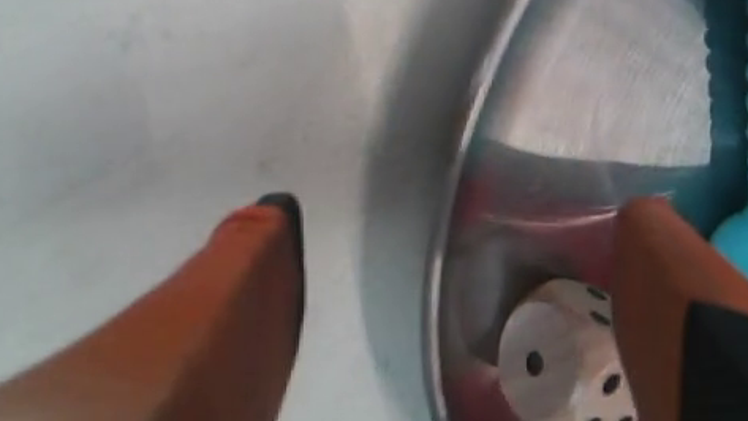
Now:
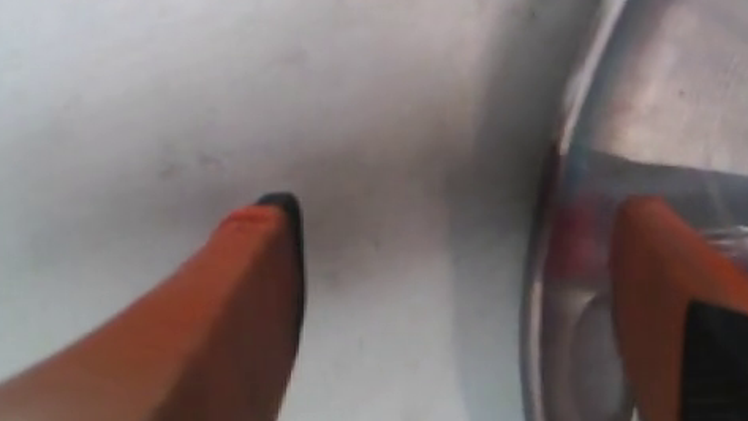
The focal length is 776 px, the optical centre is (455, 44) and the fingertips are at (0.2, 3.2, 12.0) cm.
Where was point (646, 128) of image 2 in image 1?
[540, 110]
